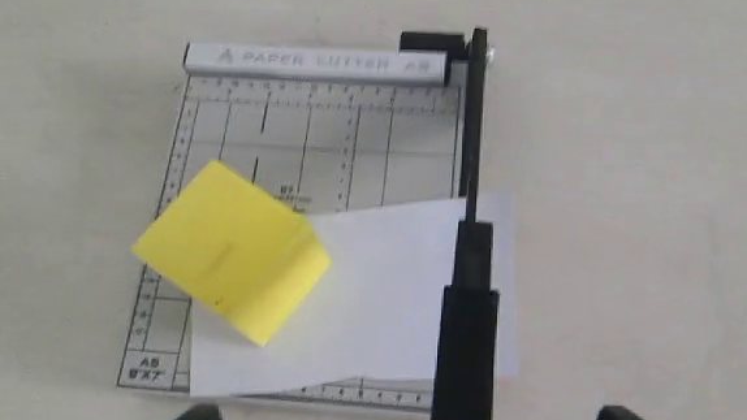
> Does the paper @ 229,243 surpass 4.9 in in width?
No.
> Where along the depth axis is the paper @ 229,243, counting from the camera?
0.298 m.
